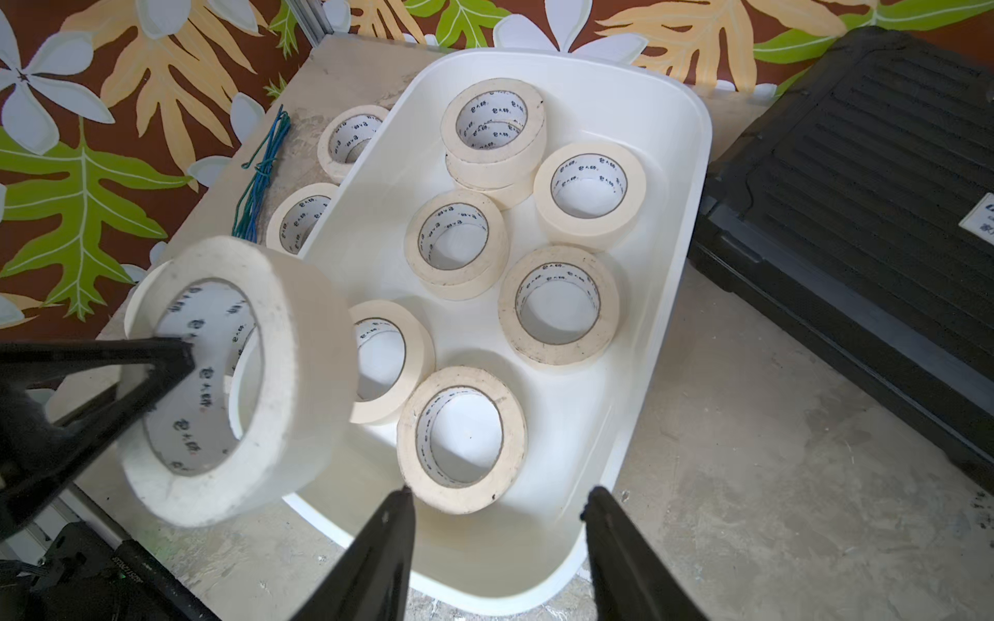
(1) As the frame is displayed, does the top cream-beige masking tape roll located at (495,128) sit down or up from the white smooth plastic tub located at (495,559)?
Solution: Up.
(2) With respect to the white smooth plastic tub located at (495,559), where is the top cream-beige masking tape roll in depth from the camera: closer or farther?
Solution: Farther.
